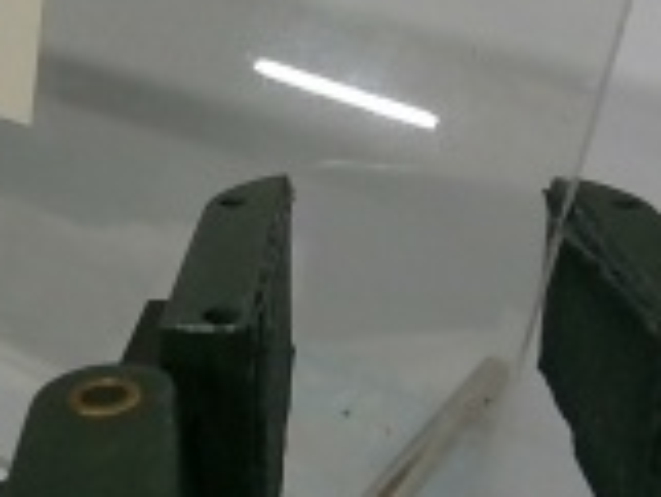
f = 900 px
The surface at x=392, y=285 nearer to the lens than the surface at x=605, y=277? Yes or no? No
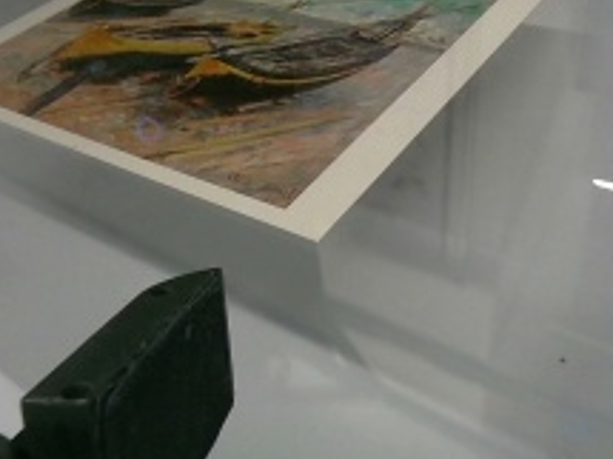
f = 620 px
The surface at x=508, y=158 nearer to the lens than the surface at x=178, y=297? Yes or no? No
